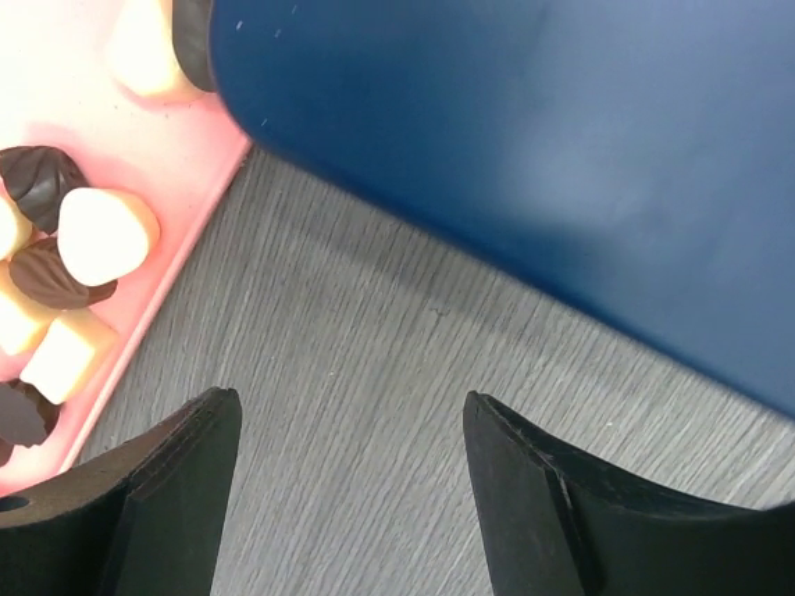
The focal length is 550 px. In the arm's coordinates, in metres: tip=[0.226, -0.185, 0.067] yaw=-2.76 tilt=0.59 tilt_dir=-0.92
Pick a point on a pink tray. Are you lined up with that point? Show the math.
Pink tray: pixel (14, 75)
Where the gripper would land: (377, 341)
Gap right in the image ≈ -0.125 m
Gap up in the image ≈ 0.090 m
Image right, in the arm's axes = (cos(yaw), sin(yaw)) = (cos(-2.76), sin(-2.76)) = (-0.928, -0.372)
Image up, in the arm's axes = (-sin(yaw), cos(yaw)) = (0.372, -0.928)
Move = gap right × image right + gap up × image up = -0.125 × (-0.928, -0.372) + 0.090 × (0.372, -0.928) = (0.149, -0.037) m
Goal = tip + move = (0.226, -0.185) + (0.149, -0.037) = (0.375, -0.222) m
Distance to move = √(0.149² + (-0.037)²) = 0.154 m
Lined up (within 0.02 m)? 0.154 ≥ 0.02, so no
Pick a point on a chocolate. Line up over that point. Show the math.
Chocolate: pixel (38, 174)
Where the gripper would land: (377, 341)
Gap right in the image ≈ -0.107 m
Gap up in the image ≈ 0.059 m
Image right, in the arm's axes = (cos(yaw), sin(yaw)) = (cos(-2.76), sin(-2.76)) = (-0.928, -0.372)
Image up, in the arm's axes = (-sin(yaw), cos(yaw)) = (0.372, -0.928)
Move = gap right × image right + gap up × image up = -0.107 × (-0.928, -0.372) + 0.059 × (0.372, -0.928) = (0.121, -0.015) m
Goal = tip + move = (0.226, -0.185) + (0.121, -0.015) = (0.347, -0.200) m
Distance to move = √(0.121² + (-0.015)²) = 0.122 m
Already lined up (within 0.02 m)? 0.122 ≥ 0.02, so no
